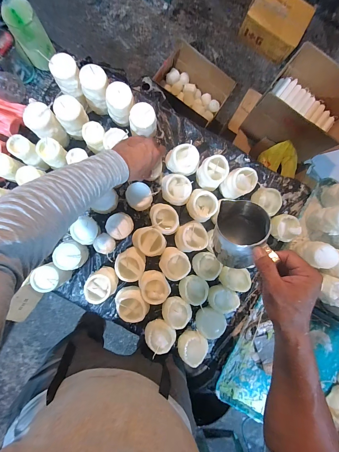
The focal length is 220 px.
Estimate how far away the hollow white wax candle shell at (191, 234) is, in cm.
58.2
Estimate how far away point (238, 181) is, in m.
0.53
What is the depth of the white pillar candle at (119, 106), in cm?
55.6
